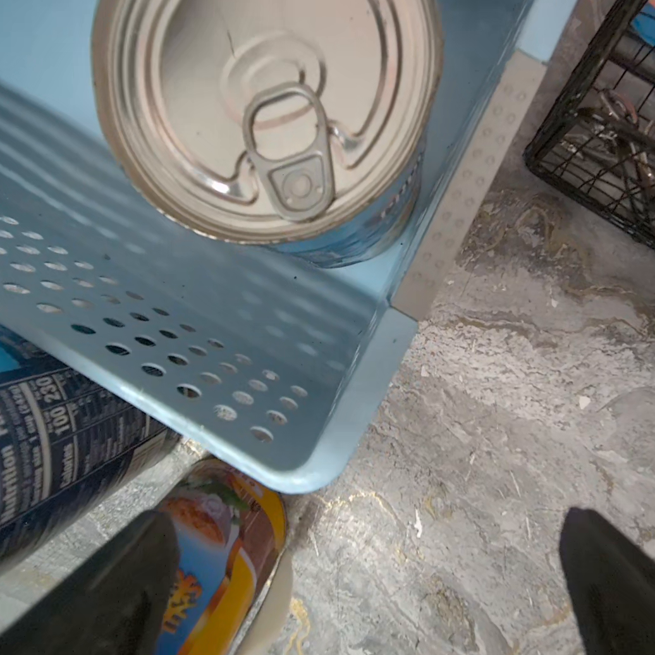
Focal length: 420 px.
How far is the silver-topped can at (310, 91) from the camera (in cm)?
10.4
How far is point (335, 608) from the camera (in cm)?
21.9
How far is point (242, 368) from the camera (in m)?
0.19
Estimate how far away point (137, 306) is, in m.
0.19
